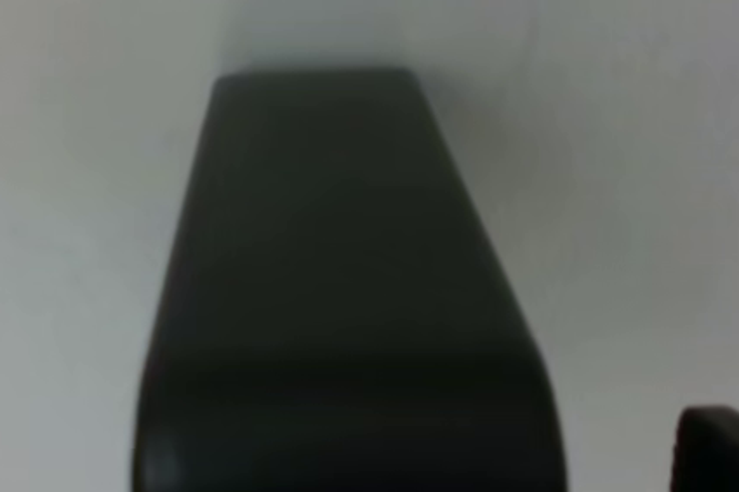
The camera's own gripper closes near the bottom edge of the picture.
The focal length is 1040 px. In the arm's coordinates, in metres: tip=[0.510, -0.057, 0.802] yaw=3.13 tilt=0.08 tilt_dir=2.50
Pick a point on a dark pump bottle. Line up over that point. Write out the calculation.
Dark pump bottle: pixel (348, 357)
Going straight down, the gripper lands at: (252, 223)
Gap right in the picture ≈ 0.002 m
Gap up in the picture ≈ 0.032 m (measured in the arm's xy plane; from this camera angle, the point appears below the landing spot)
Picture right, in the arm's axes = (cos(yaw), sin(yaw)) = (cos(3.13), sin(3.13)) = (-1.000, 0.012)
Picture up, in the arm's axes = (-sin(yaw), cos(yaw)) = (-0.012, -1.000)
Move = gap right × picture right + gap up × picture up = 0.002 × (-1.000, 0.012) + 0.032 × (-0.012, -1.000) = (-0.002, -0.032) m
New position = tip + move = (0.510, -0.057) + (-0.002, -0.032) = (0.508, -0.089) m
Distance to move = √((-0.002)² + (-0.032)²) = 0.032 m
Lined up before moving (within 0.02 m)? 0.032 ≥ 0.02, so no
